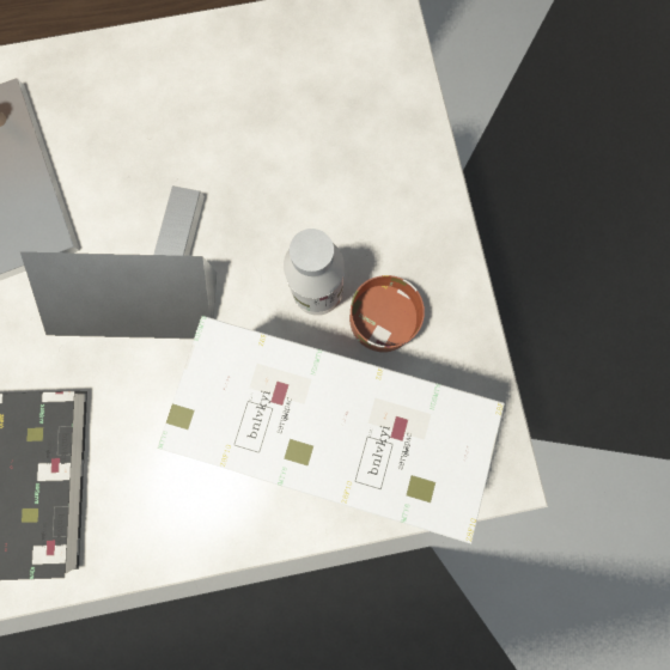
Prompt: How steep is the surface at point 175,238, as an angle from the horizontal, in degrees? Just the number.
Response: 0

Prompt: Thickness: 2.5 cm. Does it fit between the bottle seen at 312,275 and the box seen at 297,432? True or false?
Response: True.

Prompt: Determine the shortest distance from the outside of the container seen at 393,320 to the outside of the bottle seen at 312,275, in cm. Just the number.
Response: 1.1

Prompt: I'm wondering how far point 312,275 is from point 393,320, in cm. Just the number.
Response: 11.7

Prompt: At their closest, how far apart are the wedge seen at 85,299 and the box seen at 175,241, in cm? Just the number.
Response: 0.5

